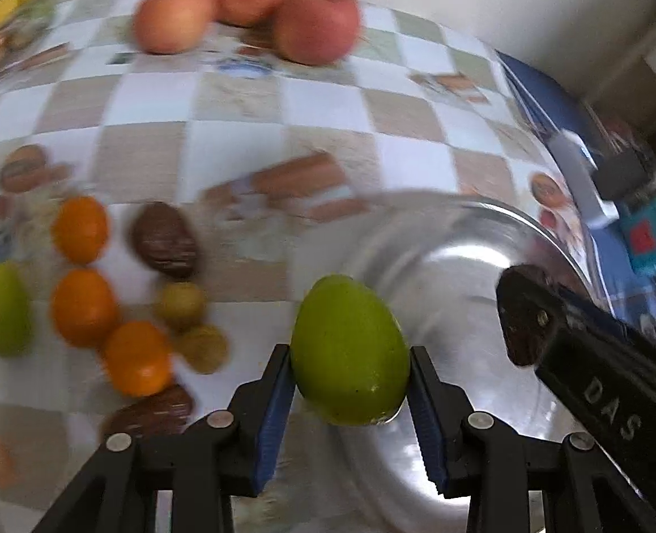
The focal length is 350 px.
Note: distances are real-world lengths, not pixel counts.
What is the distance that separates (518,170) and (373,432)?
256 mm

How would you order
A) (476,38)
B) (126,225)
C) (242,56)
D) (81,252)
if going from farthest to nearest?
(476,38) > (242,56) > (126,225) > (81,252)

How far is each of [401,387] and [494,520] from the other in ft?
0.20

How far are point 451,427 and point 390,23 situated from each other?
41.3cm

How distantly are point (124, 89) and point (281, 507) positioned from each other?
0.30 m

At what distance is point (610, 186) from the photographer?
272 mm

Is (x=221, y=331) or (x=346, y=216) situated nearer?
(x=221, y=331)

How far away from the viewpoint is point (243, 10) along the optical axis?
25.0 cm

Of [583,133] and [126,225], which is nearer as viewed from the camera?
[126,225]

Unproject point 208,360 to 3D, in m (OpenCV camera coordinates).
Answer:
(-0.056, 0.044, 0.152)

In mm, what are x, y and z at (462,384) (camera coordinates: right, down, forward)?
(84, 75, 200)

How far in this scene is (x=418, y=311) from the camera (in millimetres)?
209

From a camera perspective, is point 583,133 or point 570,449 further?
point 583,133

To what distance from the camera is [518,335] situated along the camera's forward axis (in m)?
0.16

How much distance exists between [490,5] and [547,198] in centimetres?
30.6

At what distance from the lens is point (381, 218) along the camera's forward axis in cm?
22.4

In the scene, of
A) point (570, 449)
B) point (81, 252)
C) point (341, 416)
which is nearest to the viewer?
point (570, 449)

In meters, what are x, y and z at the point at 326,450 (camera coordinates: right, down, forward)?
(-0.002, 0.097, 0.165)

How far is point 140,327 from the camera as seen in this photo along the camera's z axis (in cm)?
14.2

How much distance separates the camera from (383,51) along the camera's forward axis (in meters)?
0.31

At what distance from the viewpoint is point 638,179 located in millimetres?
238

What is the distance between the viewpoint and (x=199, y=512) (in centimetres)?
5.1

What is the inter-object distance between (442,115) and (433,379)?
256 millimetres
